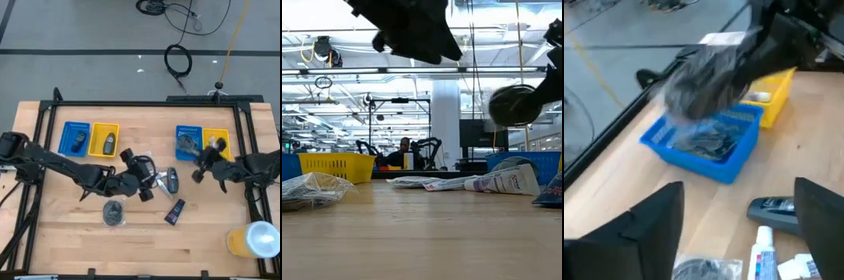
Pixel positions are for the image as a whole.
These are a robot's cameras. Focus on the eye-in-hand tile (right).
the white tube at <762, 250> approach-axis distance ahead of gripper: 11.1 cm
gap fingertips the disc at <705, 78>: 14.9 cm
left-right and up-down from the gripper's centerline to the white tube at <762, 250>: right: 4.0 cm; down: 14.0 cm
